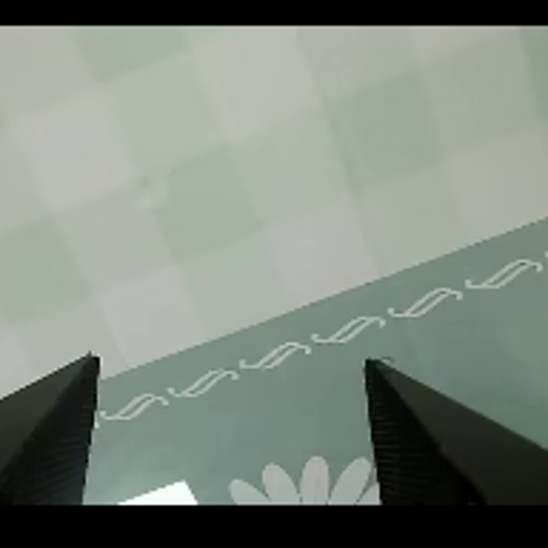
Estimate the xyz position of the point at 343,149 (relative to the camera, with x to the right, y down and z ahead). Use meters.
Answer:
(0.028, -0.050, 0.275)

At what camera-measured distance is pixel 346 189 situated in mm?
281

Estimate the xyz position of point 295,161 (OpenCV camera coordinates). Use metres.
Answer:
(0.009, -0.045, 0.276)

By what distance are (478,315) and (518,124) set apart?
0.083 metres

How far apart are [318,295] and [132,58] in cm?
12.3

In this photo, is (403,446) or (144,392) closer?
(403,446)

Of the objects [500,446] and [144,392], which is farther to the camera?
[144,392]

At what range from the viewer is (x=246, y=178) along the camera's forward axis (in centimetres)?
27.7

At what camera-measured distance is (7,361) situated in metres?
0.302

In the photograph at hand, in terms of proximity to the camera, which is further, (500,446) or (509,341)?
(509,341)

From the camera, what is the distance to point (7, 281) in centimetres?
28.8

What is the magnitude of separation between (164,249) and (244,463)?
114 mm

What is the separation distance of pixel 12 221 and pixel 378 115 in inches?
6.06

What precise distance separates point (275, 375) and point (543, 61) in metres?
0.169

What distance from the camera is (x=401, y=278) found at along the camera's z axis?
0.974ft

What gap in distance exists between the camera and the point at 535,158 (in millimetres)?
281

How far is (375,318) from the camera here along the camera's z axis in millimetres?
303

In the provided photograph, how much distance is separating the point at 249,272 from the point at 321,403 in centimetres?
7.3

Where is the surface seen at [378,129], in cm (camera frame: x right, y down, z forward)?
(4.1, -5.7, 27.3)

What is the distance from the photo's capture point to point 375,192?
282 mm

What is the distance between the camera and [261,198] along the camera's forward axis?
281 mm
